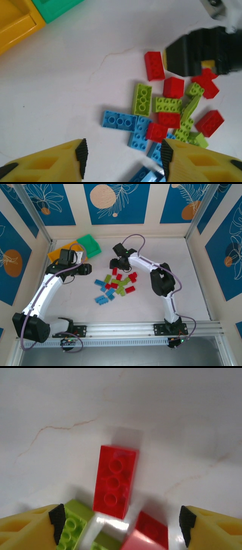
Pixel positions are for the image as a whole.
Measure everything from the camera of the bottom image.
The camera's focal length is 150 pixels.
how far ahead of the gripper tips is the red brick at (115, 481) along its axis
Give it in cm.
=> 4.2
